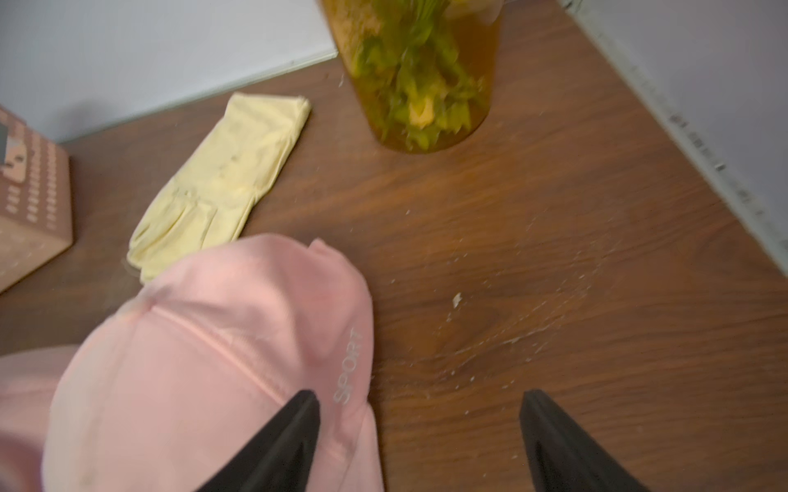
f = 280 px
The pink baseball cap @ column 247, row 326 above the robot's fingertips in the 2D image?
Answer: Yep.
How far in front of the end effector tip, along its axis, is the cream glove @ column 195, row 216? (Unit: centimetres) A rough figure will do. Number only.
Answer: 22
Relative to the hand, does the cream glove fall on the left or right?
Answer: left
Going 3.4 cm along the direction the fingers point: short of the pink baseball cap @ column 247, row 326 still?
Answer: Yep.
